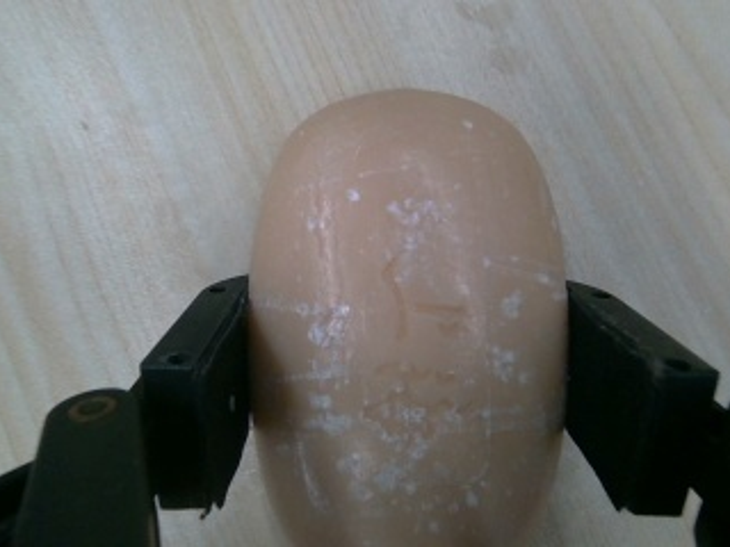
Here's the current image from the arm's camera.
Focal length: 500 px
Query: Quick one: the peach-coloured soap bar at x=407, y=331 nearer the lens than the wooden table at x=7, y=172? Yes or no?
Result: Yes.
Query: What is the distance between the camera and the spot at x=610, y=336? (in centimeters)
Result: Around 7.4 centimeters.
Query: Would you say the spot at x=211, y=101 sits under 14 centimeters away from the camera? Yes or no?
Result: Yes.
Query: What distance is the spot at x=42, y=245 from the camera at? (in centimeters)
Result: Around 10.7 centimeters.
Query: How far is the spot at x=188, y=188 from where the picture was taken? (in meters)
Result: Around 0.108 meters.
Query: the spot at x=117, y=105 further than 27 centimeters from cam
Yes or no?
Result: No.
